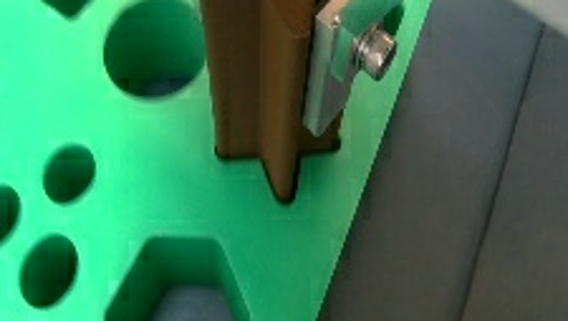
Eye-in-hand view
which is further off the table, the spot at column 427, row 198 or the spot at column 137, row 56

spot at column 137, row 56

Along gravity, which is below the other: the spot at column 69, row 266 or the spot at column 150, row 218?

spot at column 69, row 266

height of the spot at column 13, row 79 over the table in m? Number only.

0.052

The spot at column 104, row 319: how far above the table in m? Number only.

0.050

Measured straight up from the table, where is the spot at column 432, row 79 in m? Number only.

0.000

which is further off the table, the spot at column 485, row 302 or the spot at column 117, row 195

spot at column 117, row 195

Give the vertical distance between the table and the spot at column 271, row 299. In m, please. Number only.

0.051

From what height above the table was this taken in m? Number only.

0.199

